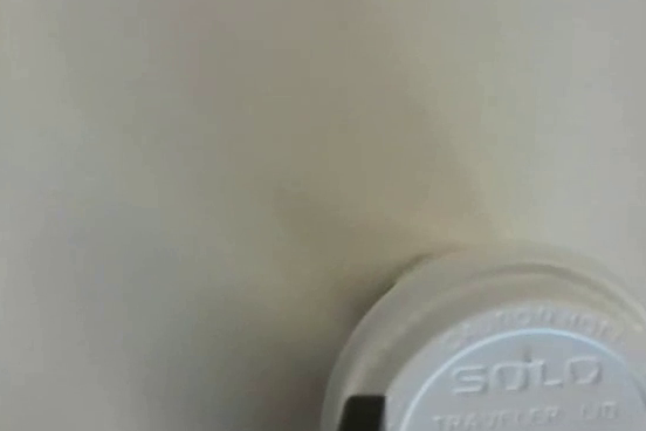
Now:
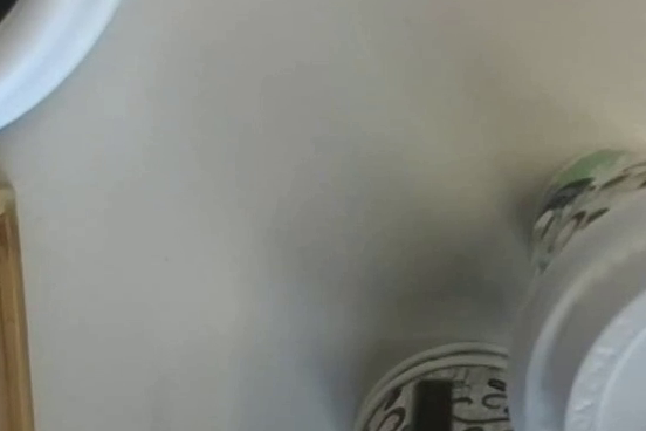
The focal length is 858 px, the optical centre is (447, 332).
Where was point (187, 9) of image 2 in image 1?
[27, 211]
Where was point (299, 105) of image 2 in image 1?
[143, 273]
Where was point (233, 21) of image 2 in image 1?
[70, 213]
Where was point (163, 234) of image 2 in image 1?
[42, 413]
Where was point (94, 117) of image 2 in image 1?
out of view
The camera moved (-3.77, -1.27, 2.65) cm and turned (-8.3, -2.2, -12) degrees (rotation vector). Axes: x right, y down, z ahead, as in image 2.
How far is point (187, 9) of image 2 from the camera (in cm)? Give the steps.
Match in image 1: (27, 211)
Lens distortion: small
Without the rotation = (27, 211) rotated by (8.3, 2.2, 12) degrees = (100, 0)
Disparity in x = 100 − 187 = -87 px
Pixels from centre = 100 − 447 = -347 px
Depth = (focal length × move right − pixels from centre × move ahead) / disparity = (858 × (-3.77) − (-347) × 2.65) / (-87) = (-3234.66 − (-919.55)) / (-87) = -2315.11 / (-87) = 26.6 cm
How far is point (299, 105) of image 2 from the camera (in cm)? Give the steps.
Match in image 1: (143, 273)
Lens distortion: small
Without the rotation = (143, 273) rotated by (8.3, 2.2, 12) degrees = (204, 88)
Disparity in x = 204 − 299 = -95 px
Pixels from centre = 204 − 447 = -243 px
Depth = (focal length × move right − pixels from centre × move ahead) / disparity = (858 × (-3.77) − (-243) × 2.65) / (-95) = (-3234.66 − (-643.95)) / (-95) = -2590.71 / (-95) = 27.3 cm
